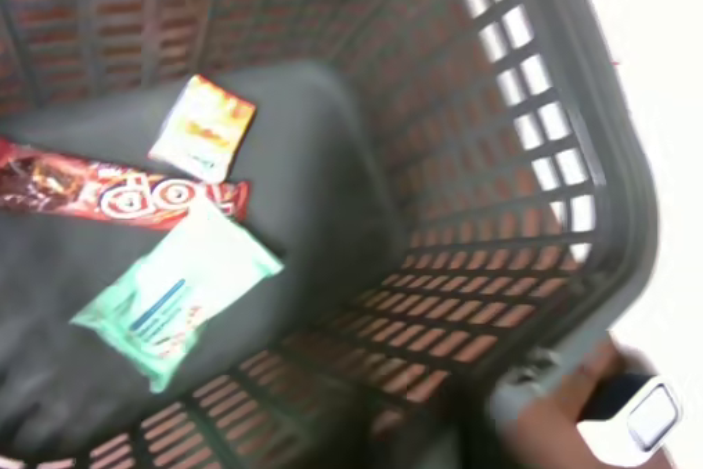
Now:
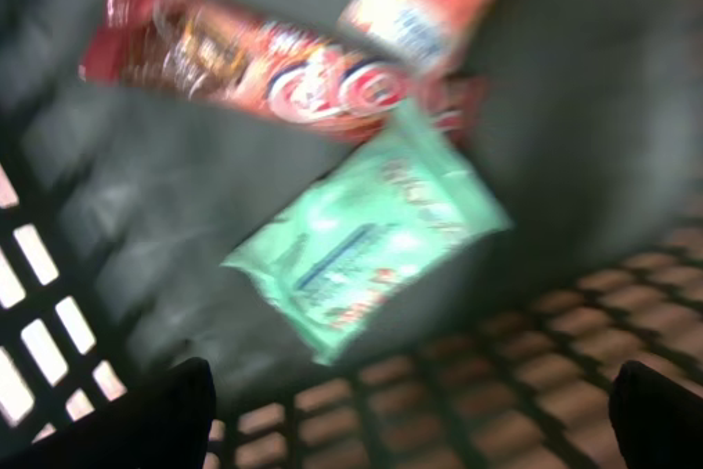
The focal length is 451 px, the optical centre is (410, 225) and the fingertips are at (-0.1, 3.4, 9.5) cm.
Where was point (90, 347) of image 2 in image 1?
out of view
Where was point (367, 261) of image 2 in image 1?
[184, 303]
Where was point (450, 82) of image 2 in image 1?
[225, 185]
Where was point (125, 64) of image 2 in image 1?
out of view
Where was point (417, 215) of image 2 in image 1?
[217, 267]
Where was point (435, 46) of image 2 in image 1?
[210, 165]
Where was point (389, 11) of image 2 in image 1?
[178, 149]
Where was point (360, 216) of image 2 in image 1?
[176, 273]
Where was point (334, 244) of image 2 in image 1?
[159, 295]
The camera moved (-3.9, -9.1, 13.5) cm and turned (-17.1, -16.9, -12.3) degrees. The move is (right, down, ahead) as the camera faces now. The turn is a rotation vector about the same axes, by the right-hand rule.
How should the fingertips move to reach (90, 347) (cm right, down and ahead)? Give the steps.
Match in image 1: out of view, so can't triangulate
Depth by eye ≈ 20.7 cm
Right of the camera ≈ -14.9 cm
Down from the camera ≈ 5.7 cm
Offset = (right, down, depth) − fingertips = (-14.9, 5.7, 20.7) − (-0.1, 3.4, 9.5) = (-14.8, 2.3, 11.2) cm
Would closing now pinch that exact spot? no
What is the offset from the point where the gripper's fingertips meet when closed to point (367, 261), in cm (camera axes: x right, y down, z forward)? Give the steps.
Match in image 1: (184, 303)
Lens distortion: small
With the camera's turn undone = (184, 303) rotated by (17.1, 16.9, 12.3) degrees = (335, 134)
Disparity in y = 134 − 261 = -127 px
Pixels from centre = 134 − 225 = -91 px
Depth = (focal length × move down − pixels from centre × move ahead) / disparity = (451 × (-9.1) − (-91) × 13.5) / (-127) = (-4104.1 − (-1228.5)) / (-127) = -2875.6 / (-127) = 22.6 cm
Right of the camera = (x − centre x) × depth / focal length = (367 − 410) × 22.6 / 451 = -2.2 cm
Down from the camera = (y − centre y) × depth / focal length = (261 − 225) × 22.6 / 451 = 1.8 cm
Offset = (right, down, depth) − fingertips = (-2.2, 1.8, 22.6) − (-0.1, 3.4, 9.5) = (-2.1, -1.6, 13.1) cm
Would closing now pinch that exact spot? no
